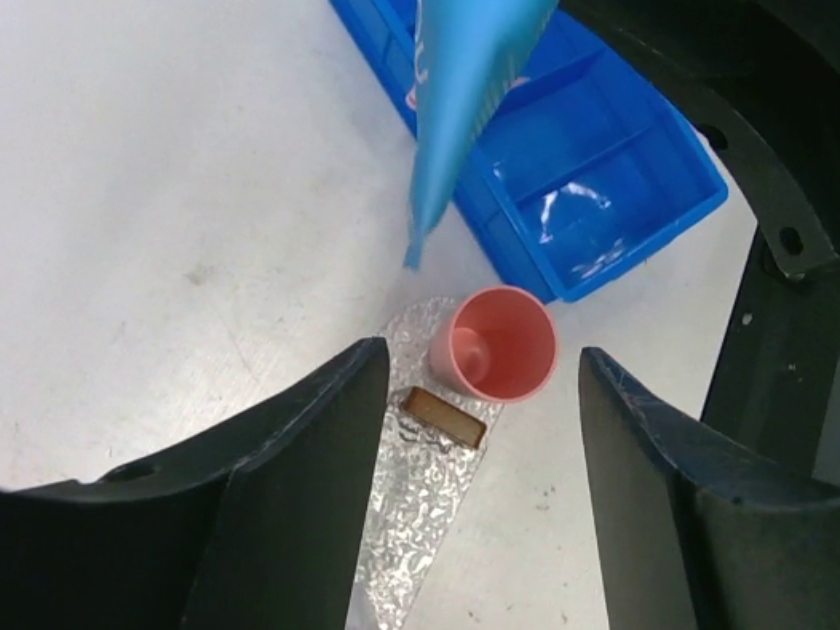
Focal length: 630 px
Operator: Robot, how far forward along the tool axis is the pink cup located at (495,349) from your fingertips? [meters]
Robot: 0.20 m or so.
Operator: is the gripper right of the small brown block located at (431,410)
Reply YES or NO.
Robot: YES
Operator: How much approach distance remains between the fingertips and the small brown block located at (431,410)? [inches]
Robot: Roughly 5 in ahead of the tips.
